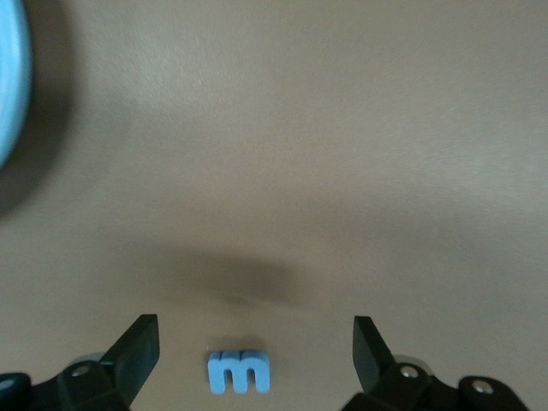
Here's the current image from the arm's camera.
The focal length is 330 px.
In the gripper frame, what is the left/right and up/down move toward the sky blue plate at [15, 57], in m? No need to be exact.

0.11 m left, 0.13 m up

